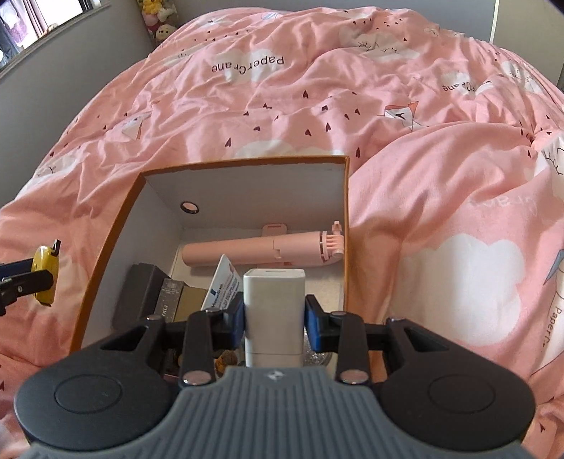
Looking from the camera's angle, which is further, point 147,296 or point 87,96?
point 87,96

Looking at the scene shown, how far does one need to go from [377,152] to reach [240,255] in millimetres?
231

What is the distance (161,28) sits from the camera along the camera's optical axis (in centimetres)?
148.3

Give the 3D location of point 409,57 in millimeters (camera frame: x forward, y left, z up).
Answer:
(535, -334, 448)

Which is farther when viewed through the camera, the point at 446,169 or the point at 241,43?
the point at 241,43

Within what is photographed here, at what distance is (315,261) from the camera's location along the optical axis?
0.263 metres

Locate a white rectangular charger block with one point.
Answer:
(274, 314)

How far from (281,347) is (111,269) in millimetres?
194

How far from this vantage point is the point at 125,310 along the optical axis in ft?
0.709

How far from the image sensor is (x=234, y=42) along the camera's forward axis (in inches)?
21.17

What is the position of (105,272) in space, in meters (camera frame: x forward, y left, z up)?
(0.210, 0.165, -0.039)

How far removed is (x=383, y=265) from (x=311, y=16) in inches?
26.19

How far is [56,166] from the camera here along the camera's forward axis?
38.7 cm

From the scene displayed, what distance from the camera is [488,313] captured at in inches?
5.57

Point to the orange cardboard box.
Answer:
(102, 246)

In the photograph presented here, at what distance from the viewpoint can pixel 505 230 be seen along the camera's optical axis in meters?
0.168

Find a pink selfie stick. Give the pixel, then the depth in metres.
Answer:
[259, 251], 0.272 metres

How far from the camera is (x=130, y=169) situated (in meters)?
0.352

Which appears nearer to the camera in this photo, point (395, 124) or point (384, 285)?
point (384, 285)

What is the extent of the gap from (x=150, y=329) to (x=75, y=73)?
6.281 feet
